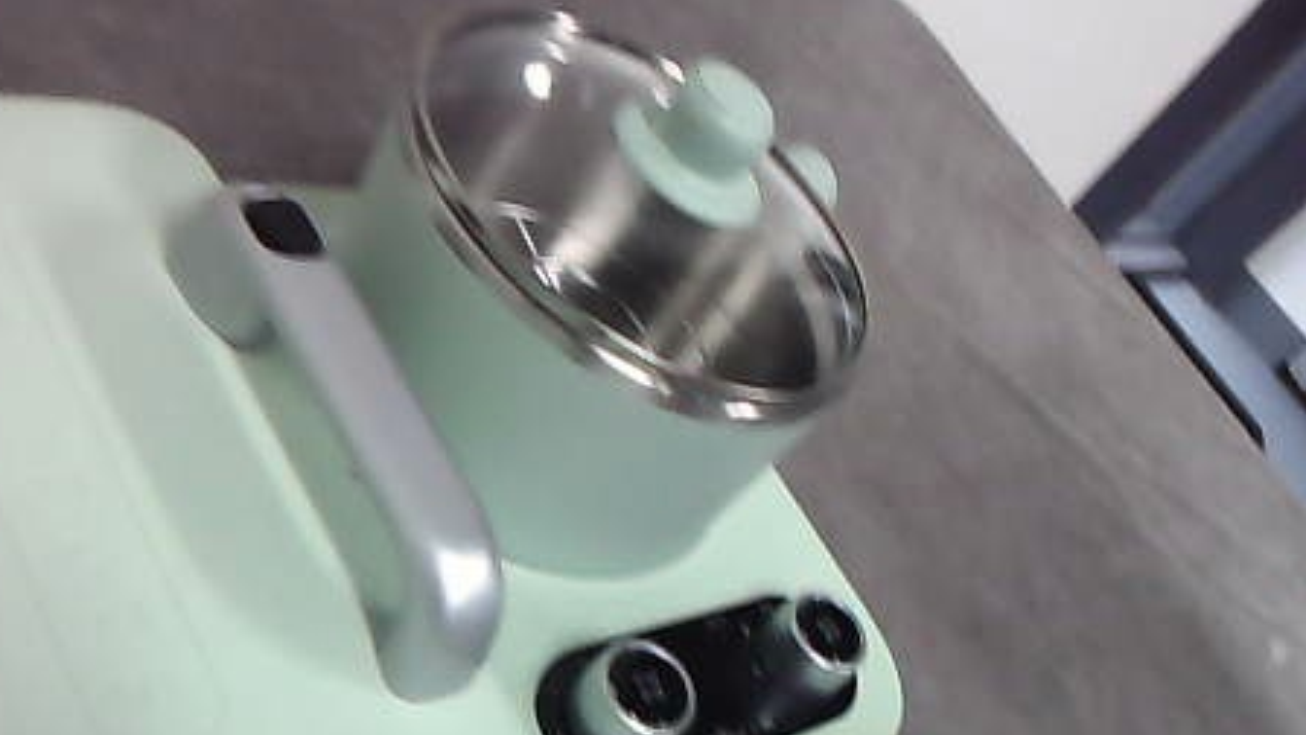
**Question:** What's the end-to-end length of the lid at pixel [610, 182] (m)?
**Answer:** Approximately 0.15 m.

